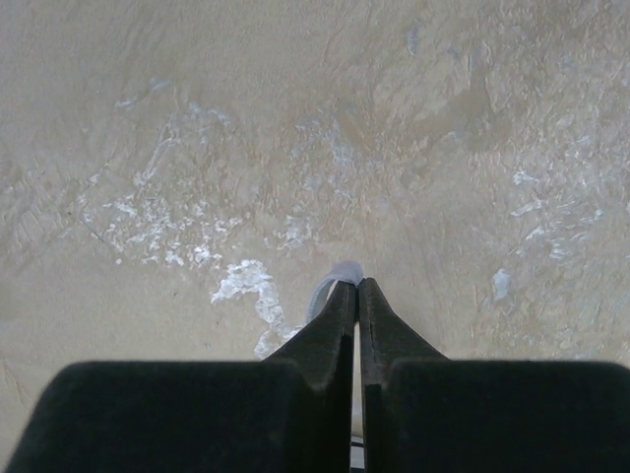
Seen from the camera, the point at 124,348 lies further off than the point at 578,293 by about 0.04 m.
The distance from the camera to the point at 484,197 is 0.19 m.
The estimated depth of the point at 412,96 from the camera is 0.18 m.
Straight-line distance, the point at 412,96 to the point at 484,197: 0.06 m.
